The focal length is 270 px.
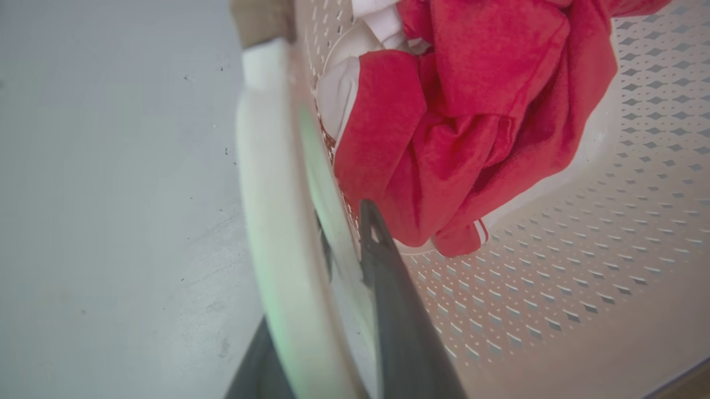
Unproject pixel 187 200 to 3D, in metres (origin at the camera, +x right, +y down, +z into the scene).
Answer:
(-0.145, 0.009, 0.234)

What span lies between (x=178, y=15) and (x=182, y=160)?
117mm

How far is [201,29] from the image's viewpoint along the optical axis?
0.213 metres

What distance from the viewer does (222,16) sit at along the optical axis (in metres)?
0.213

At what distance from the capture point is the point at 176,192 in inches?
9.19

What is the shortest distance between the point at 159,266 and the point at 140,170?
85mm

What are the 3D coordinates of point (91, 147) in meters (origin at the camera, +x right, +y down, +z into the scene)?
(-0.220, -0.037, 0.219)

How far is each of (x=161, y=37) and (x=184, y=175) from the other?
112mm

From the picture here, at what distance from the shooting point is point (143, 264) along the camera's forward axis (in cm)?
23.1

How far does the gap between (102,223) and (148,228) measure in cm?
3.8

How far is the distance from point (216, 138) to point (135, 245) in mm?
118

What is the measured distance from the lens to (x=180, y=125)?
225mm

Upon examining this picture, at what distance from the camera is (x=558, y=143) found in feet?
0.613

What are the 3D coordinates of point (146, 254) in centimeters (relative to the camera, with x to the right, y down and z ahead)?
(-18.1, 5.5, 23.1)

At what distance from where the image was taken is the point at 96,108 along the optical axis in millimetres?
214

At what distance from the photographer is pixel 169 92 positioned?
219 millimetres

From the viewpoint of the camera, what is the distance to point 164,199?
0.233 meters

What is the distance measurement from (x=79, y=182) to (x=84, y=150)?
2.8 centimetres
